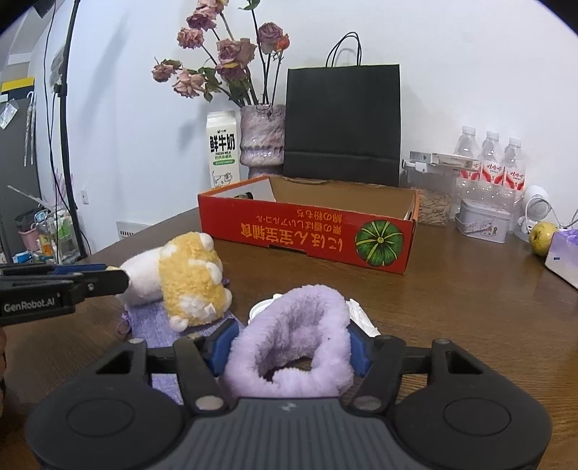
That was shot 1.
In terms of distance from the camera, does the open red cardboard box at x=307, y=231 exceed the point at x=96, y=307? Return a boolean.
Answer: true
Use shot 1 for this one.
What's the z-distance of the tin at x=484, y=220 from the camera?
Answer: 41.9cm
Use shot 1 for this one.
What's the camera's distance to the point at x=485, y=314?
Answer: 23.1cm
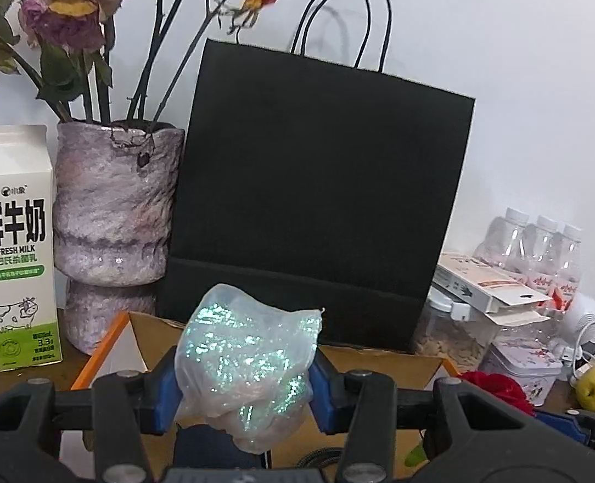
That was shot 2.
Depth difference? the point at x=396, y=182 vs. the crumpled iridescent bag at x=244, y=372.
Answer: 23.8cm
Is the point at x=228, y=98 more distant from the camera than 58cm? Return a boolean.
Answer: false
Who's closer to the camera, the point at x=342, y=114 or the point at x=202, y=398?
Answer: the point at x=202, y=398
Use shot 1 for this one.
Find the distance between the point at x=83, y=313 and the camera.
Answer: 23.7cm
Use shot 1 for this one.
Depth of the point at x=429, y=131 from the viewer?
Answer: 51.2cm
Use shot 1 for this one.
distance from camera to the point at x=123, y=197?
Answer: 105.4cm
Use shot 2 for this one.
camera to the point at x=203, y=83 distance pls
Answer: 32.7cm
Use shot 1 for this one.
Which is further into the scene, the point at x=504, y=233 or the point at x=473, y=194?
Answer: the point at x=473, y=194
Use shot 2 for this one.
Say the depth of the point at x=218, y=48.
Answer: 32.3cm
